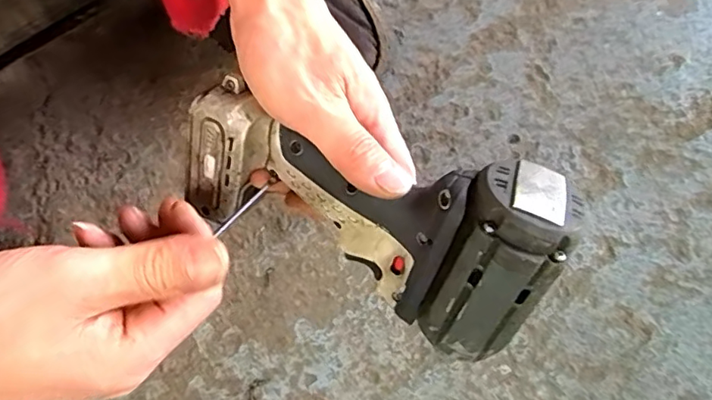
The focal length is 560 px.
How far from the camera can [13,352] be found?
210mm

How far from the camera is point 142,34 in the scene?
507 mm

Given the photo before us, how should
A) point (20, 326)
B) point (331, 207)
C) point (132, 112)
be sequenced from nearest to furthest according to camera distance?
point (20, 326)
point (331, 207)
point (132, 112)

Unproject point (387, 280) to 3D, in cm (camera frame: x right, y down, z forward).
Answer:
(1.8, 4.7, 32.2)

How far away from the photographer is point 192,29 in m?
0.347

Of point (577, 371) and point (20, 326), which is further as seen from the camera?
point (577, 371)

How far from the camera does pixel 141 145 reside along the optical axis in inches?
18.57

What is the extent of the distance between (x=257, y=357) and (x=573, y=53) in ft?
1.239

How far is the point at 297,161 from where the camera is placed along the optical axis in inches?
11.76

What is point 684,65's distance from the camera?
494mm

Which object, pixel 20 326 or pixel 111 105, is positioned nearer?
pixel 20 326

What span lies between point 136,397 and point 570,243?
33.8 centimetres

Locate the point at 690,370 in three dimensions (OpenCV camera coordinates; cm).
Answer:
(25.7, 13.0, 42.7)

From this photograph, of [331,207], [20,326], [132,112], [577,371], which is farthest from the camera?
[132,112]

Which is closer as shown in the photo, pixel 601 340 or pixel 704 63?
pixel 601 340

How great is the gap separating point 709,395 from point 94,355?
0.432 m

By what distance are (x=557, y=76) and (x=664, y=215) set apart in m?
0.148

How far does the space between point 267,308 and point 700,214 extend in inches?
14.29

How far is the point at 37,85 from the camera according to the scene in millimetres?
485

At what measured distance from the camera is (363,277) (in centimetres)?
44.7

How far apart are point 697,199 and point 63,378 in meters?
0.473

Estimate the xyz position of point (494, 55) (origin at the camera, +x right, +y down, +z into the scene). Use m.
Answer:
(0.123, -0.129, 0.497)

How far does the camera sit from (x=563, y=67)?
1.627 feet
